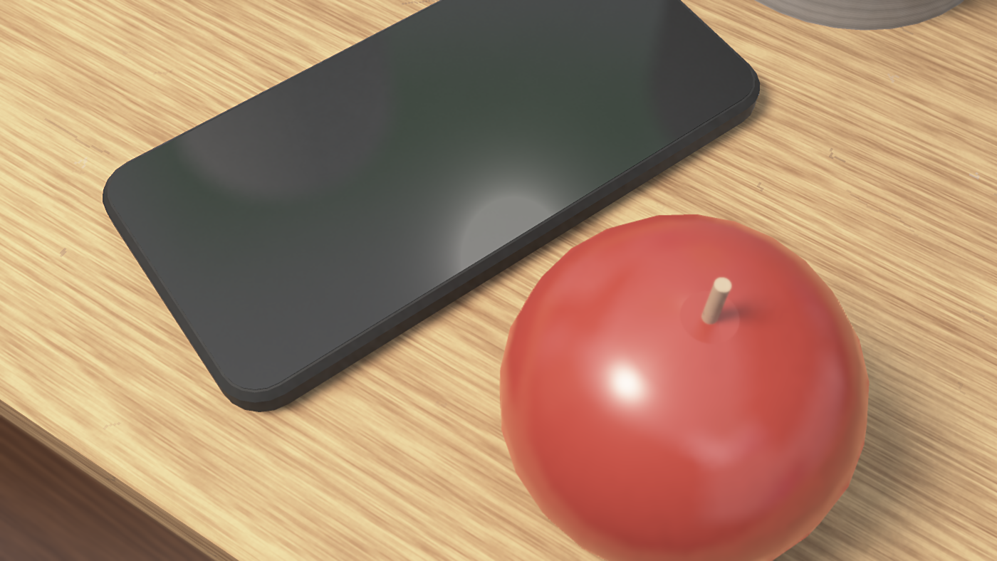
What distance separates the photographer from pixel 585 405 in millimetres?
166

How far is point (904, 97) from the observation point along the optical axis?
26.3cm

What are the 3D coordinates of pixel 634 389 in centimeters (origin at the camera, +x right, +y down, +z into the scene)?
(2.1, 1.6, 16.3)

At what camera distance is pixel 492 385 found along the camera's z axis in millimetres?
224

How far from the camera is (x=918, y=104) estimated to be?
262 millimetres

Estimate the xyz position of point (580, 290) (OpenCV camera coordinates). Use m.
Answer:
(0.013, 0.002, 0.174)

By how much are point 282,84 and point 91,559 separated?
65.9 cm

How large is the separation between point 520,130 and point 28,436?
73.0 centimetres

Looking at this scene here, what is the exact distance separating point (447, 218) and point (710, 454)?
0.094m

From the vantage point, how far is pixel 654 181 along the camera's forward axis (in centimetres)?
25.0

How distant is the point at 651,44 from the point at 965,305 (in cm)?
9.3

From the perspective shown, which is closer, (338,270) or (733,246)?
(733,246)

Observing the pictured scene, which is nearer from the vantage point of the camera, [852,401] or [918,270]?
[852,401]

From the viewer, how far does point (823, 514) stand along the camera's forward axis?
175mm

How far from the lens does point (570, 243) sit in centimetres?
24.1

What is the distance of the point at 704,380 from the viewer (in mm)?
162

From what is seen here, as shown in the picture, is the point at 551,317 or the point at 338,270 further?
the point at 338,270
